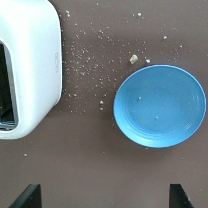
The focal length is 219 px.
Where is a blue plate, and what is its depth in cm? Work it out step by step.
Location: (159, 106)
Edges: (122, 131), (197, 81)
Size in pixels = sqrt((197 - 122)**2 + (131 - 81)**2) = 90 px
Actual size ~ 19.5 cm
Depth = focal length * actual size / size in pixels = 219 * 19.5 / 90 = 47.5 cm
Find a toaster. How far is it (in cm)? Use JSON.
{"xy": [28, 42], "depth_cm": 30.2}
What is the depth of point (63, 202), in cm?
64.6
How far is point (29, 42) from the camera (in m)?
0.305
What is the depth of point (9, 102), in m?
0.364
